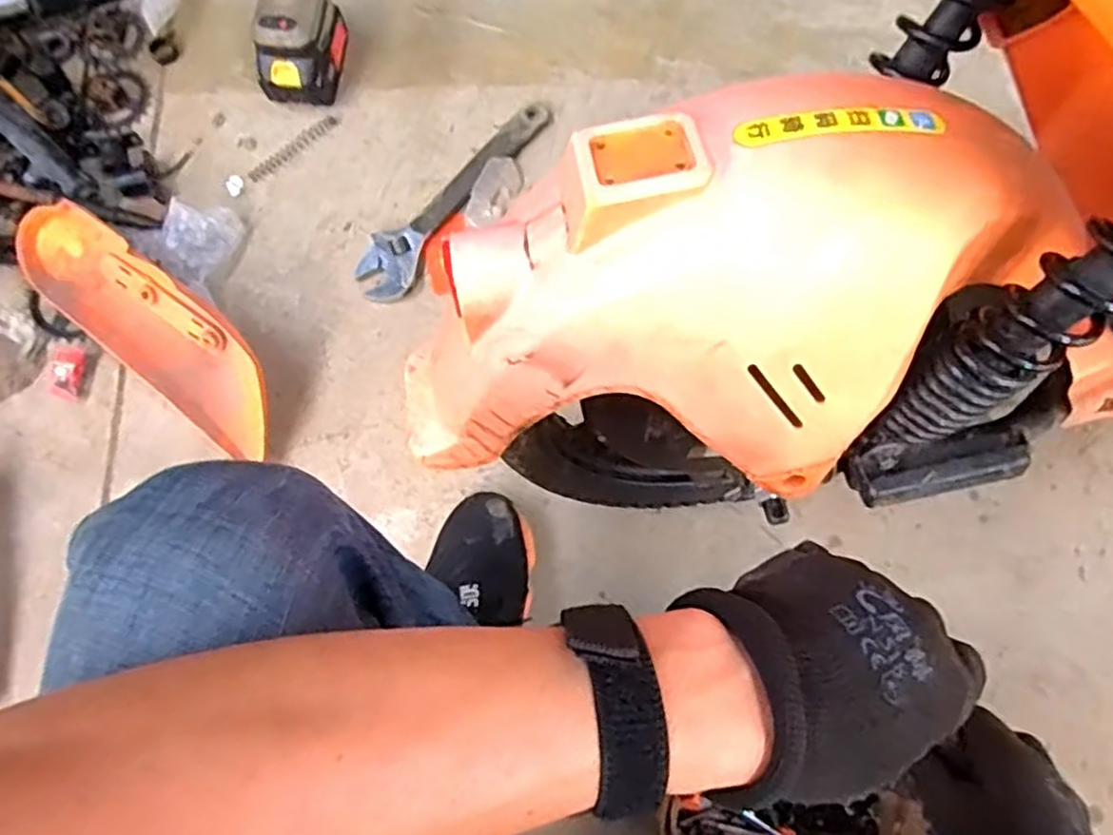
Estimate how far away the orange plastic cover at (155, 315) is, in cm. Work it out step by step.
Edges: (23, 217), (265, 421)
Physical span parallel to the image plane ≈ 32.8 cm
Apparent span = √((265 − 23)² + (421 − 217)²) = 317 px
Focal length ≈ 710 px
Distance from the camera = focal length × physical span ÷ apparent span = 710 × 32.8 ÷ 317 = 73.5 cm
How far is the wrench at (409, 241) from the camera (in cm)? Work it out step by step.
Edges: (538, 101), (372, 301)
Physical span parallel to the image plane ≈ 28.6 cm
Apparent span = √((538 − 372)² + (301 − 101)²) = 260 px
Distance from the camera = focal length × physical span ÷ apparent span = 710 × 28.6 ÷ 260 = 78.1 cm
